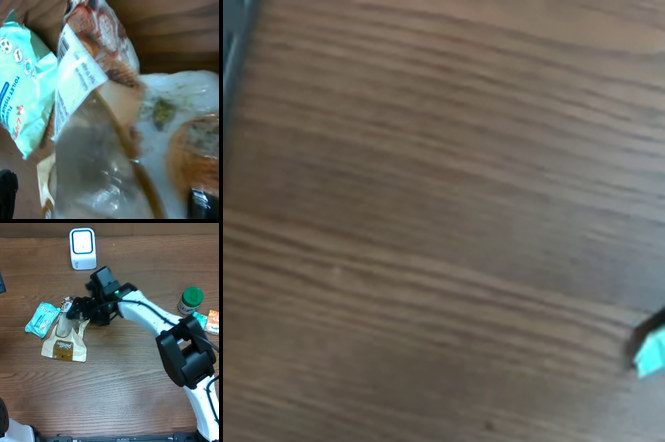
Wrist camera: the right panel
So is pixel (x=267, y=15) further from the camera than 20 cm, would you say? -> Yes
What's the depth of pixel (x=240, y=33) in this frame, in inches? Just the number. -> 15.2
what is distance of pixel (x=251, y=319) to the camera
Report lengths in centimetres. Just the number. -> 39.9
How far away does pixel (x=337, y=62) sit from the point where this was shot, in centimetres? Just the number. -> 39.7
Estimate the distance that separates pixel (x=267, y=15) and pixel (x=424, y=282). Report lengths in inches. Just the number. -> 5.3
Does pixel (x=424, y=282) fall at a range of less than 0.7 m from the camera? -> Yes
